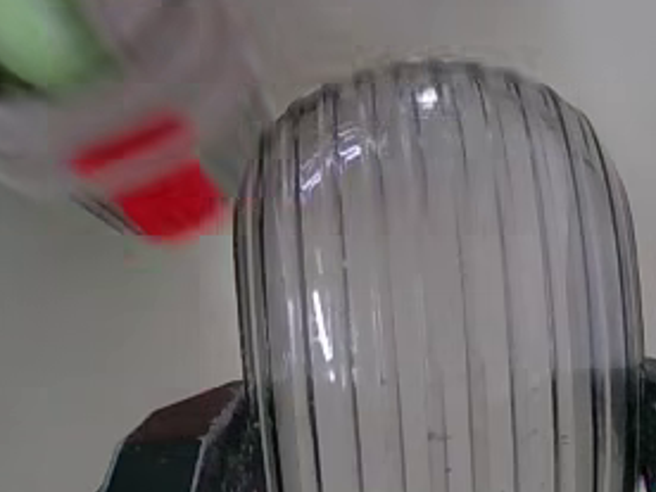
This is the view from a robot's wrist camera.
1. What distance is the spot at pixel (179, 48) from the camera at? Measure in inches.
Along the camera's viewing axis, the spot at pixel (179, 48) is 4.9 in out.
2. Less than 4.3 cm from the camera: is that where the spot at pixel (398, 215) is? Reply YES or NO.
NO.
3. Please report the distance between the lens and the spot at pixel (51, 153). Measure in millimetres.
The distance between the lens and the spot at pixel (51, 153) is 129 mm.
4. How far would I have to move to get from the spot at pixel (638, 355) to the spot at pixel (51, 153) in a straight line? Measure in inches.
As the crow flies, the spot at pixel (638, 355) to the spot at pixel (51, 153) is 3.2 in.
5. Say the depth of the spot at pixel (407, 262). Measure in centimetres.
The spot at pixel (407, 262) sits 9.2 cm from the camera.
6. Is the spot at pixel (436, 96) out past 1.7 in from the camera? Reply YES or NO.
YES.
